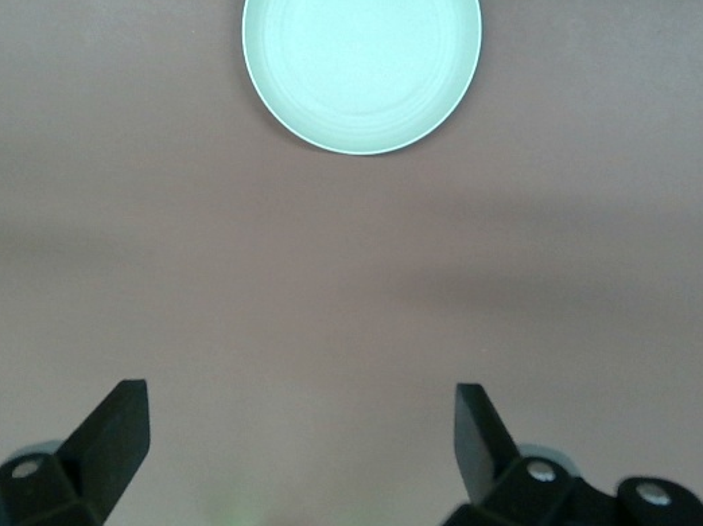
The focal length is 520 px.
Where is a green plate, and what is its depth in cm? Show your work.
Pixel: (362, 14)
Edges: (243, 29), (481, 29)
Size in the image = 481 - 243 = 238 px
Physical size ≈ 22.4 cm
Distance from the camera = focal length * physical size / size in the image = 520 * 22.4 / 238 = 48.9 cm
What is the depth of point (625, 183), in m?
0.55
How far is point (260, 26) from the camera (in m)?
0.50
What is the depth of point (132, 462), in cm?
14.0
